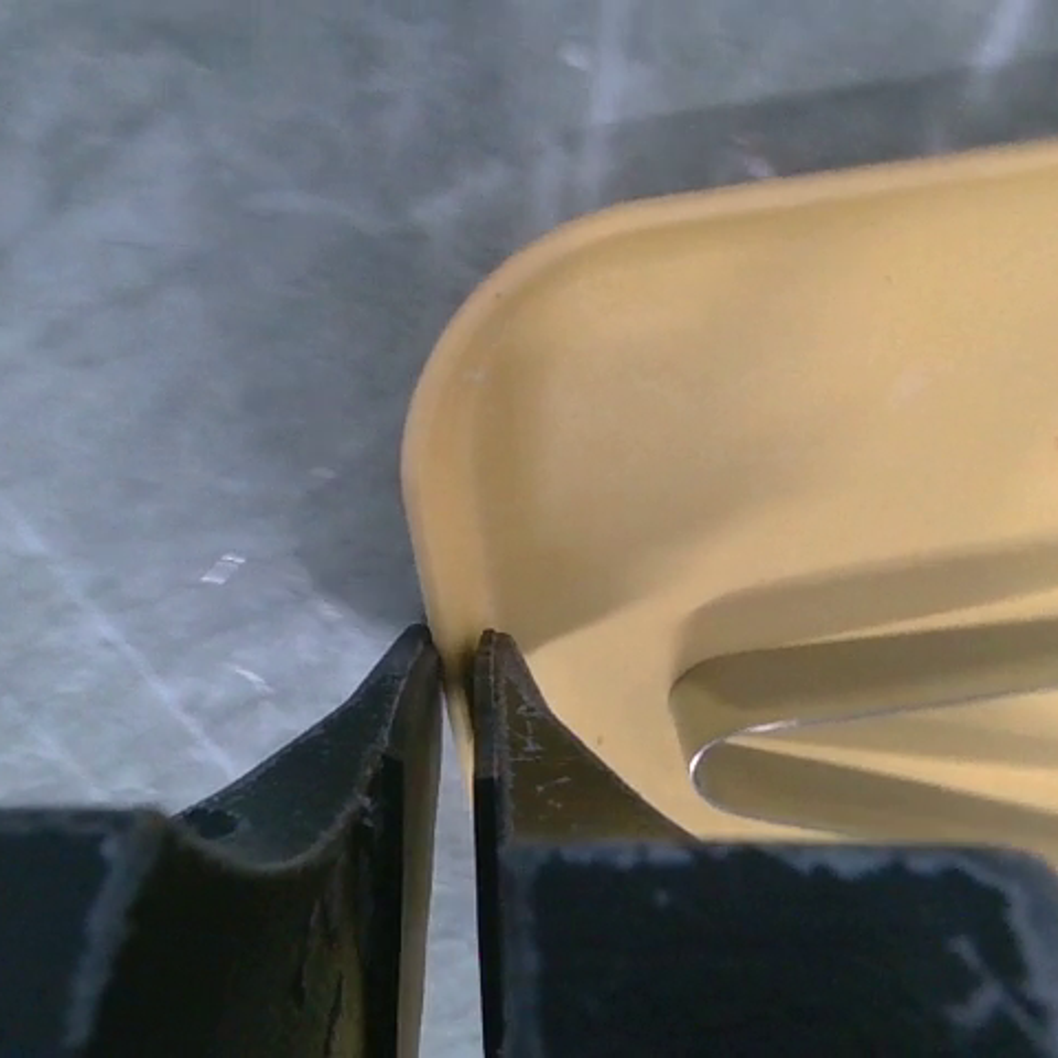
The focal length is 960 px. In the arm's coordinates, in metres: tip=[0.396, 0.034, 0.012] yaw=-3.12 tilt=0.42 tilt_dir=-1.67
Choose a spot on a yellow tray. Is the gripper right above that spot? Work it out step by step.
Yellow tray: at (1017, 384)
Where the gripper would land: (458, 638)
Offset right in the image ≈ 0.081 m
Offset up in the image ≈ 0.041 m
Image right, in the arm's axes = (cos(yaw), sin(yaw)) = (cos(-3.12), sin(-3.12)) = (-1.000, -0.022)
Image up, in the arm's axes = (-sin(yaw), cos(yaw)) = (0.022, -1.000)
Move = offset right × image right + offset up × image up = 0.081 × (-1.000, -0.022) + 0.041 × (0.022, -1.000) = (-0.080, -0.043) m
Target = tip + move = (0.396, 0.034) + (-0.080, -0.043) = (0.316, -0.009) m
Distance to move = √((-0.080)² + (-0.043)²) = 0.091 m
Lined up (within 0.02 m)? 0.091 ≥ 0.02, so no
